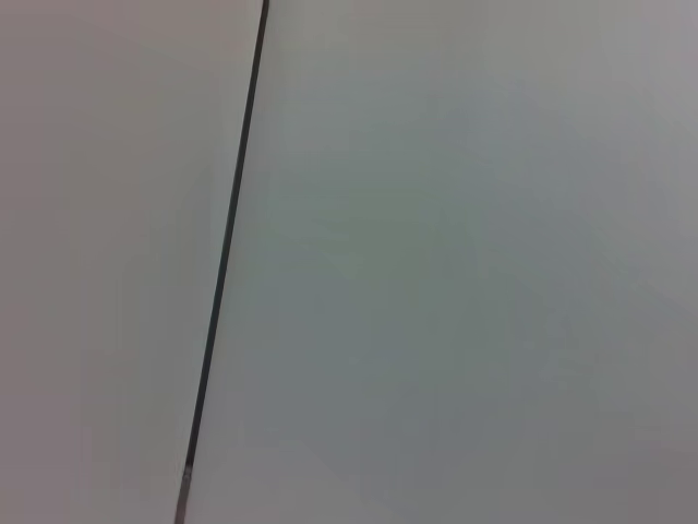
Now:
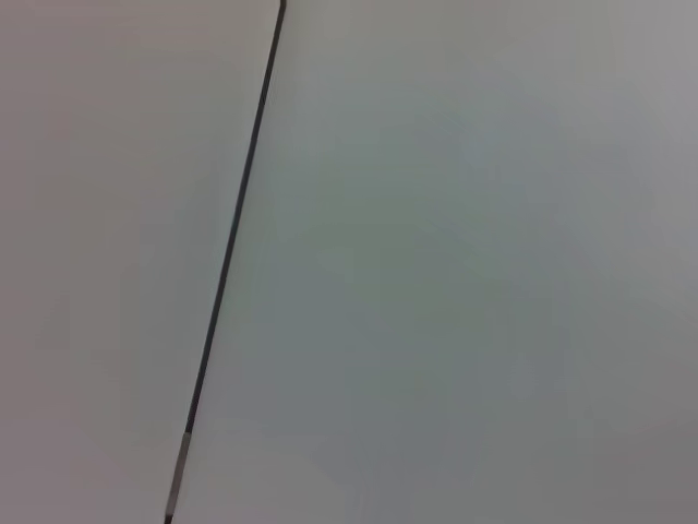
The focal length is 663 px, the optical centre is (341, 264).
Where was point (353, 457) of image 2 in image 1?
[374, 488]
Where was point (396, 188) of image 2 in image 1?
[407, 184]
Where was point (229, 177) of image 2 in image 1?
[219, 180]
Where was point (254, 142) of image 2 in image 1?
[246, 139]
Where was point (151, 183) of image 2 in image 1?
[130, 191]
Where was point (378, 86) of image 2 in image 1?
[382, 71]
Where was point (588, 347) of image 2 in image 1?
[625, 350]
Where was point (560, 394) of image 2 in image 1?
[597, 404]
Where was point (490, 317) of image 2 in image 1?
[517, 322]
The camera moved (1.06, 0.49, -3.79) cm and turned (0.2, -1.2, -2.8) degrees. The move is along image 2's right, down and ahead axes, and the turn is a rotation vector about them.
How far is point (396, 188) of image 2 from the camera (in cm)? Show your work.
In image 1: (407, 184)
Lens distortion: small
Without the rotation = (407, 184) rotated by (-0.2, 1.2, 2.8) degrees = (425, 190)
Parallax in x = 425 - 396 = 29 px
Pixels from centre = 425 - 341 = 84 px
Depth = (focal length * move right - pixels from centre * move ahead) / parallax = (663 * 1.06 - 84 * (-3.79)) / 29 = (702.78 - (-318.36)) / 29 = 1021.14 / 29 = 35.2 cm
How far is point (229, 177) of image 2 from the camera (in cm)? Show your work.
In image 1: (219, 180)
Lens distortion: small
Without the rotation = (219, 180) rotated by (-0.2, 1.2, 2.8) degrees = (238, 177)
Parallax in x = 238 - 229 = 9 px, too small to triangulate
Depth by eye ~ 33.8 cm
